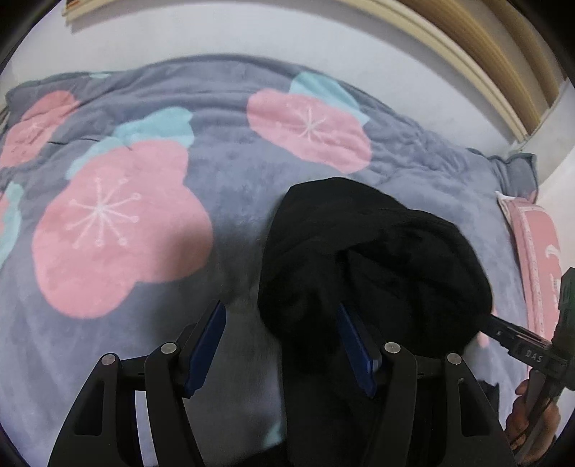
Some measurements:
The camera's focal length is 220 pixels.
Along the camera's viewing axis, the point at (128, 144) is 21.6 centimeters out.
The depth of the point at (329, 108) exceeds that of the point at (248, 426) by 19.9 centimeters.
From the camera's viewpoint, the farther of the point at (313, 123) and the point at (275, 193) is the point at (313, 123).
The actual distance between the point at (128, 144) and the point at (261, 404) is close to 33.0 centimeters.
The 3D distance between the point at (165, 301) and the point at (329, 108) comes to 38.2 centimeters.
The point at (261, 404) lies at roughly 15.0 centimeters from the camera.
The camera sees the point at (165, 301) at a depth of 16.7 centimeters.
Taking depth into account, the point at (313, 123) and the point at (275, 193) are 16.0 centimeters apart.
